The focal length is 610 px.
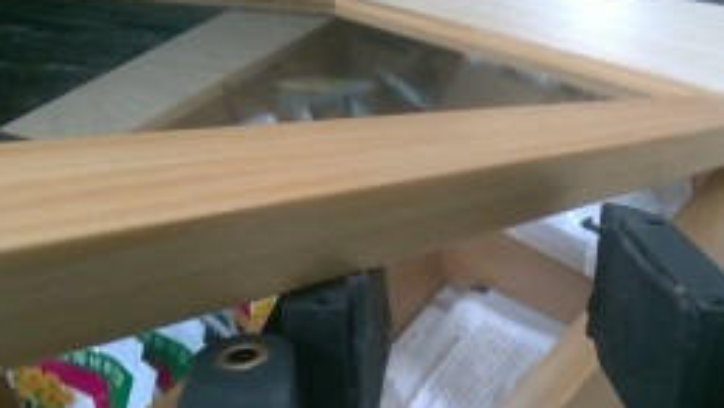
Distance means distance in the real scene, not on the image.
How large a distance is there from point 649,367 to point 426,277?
0.460 feet

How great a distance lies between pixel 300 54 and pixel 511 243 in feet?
0.579

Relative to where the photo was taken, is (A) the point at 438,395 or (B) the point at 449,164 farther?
(A) the point at 438,395

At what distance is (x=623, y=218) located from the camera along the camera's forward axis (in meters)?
0.089

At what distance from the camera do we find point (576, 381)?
0.140 m

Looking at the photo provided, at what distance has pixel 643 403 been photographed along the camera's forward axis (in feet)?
0.254

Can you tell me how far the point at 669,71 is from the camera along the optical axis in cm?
35.0

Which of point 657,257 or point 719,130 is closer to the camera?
point 657,257

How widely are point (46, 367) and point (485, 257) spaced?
14.0 cm

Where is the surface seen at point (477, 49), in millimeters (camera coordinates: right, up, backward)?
(50, 67, -259)

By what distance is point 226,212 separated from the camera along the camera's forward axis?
6.7 centimetres

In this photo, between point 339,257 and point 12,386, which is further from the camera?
point 12,386

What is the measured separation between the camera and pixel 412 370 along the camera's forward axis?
0.192 meters

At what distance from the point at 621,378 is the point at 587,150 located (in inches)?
1.50

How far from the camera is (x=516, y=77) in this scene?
24.4cm

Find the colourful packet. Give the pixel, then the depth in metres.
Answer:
[105,384], 0.192 metres

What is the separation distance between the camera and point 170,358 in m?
0.188

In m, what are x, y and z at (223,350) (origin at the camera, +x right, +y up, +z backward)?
(-0.015, -0.016, -0.070)
